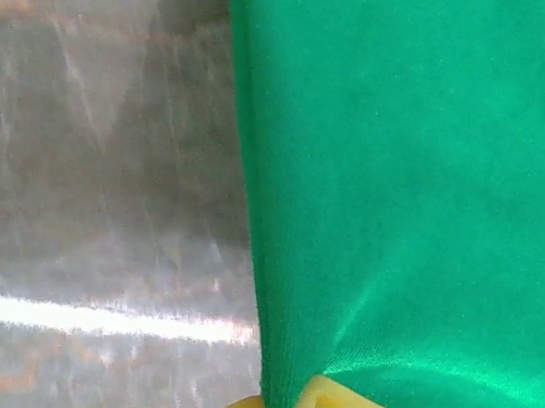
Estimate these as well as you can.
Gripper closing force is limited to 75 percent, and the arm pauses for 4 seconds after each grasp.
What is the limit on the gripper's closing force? 75 percent
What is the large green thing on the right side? It is a piece of green cloth.
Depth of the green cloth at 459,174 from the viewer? About 18 cm.
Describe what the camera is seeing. A green cloth covers the right side of the view, with a soft fold near the bottom. To its left is a shiny grey surface with a bright streak of reflected light. Yellow parts, probably the gripper's fingertips, show at the bottom edge.
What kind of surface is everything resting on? A shiny grey surface, possibly metal
